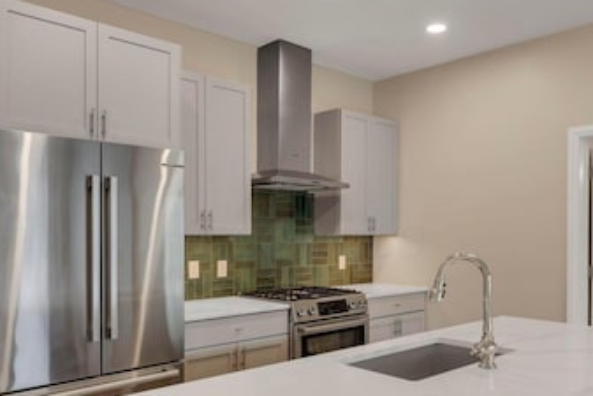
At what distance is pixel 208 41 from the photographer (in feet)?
13.0

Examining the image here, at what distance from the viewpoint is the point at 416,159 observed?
4775 mm

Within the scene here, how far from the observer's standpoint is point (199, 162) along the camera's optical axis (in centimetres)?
355

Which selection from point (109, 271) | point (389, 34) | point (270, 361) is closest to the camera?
point (109, 271)

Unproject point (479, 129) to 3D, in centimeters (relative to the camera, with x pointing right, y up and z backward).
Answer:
(147, 54, -432)

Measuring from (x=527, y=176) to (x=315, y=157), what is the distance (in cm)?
169

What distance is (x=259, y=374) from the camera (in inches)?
68.2

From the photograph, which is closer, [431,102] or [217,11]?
[217,11]

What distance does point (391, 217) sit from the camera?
15.9 ft

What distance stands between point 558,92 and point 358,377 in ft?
10.1

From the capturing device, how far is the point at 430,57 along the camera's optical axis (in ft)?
14.6

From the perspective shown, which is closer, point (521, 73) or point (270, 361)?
point (270, 361)

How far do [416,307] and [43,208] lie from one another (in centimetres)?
309

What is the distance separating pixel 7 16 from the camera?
2575 mm

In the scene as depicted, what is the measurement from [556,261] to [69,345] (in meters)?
3.24

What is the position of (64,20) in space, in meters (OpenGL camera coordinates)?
(-1.14, 0.86, -2.76)

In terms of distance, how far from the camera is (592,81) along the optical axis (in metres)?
3.73

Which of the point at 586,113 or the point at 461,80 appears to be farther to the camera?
the point at 461,80

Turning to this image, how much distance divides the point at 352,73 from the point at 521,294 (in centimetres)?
240

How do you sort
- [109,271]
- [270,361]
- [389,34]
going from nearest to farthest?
1. [109,271]
2. [270,361]
3. [389,34]

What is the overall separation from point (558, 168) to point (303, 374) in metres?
2.94

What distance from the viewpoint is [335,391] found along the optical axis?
1523 mm

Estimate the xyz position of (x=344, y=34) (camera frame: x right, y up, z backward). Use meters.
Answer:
(0.35, 1.17, -3.99)
